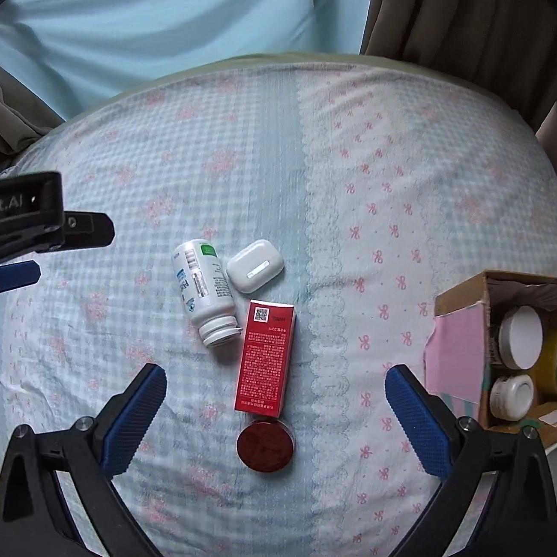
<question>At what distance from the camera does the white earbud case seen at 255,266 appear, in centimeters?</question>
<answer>The camera is 27 cm from the white earbud case seen at 255,266.</answer>
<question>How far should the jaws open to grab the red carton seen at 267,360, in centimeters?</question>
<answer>4 cm, roughly.</answer>
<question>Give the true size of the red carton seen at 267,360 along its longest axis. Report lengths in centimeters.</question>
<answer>I'd guess 10 cm.</answer>
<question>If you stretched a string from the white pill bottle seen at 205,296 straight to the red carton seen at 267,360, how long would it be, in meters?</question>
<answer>About 0.08 m.</answer>
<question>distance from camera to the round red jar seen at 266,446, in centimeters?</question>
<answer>21 cm from the camera.</answer>
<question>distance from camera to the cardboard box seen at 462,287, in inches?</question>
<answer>I'd estimate 8 in.</answer>
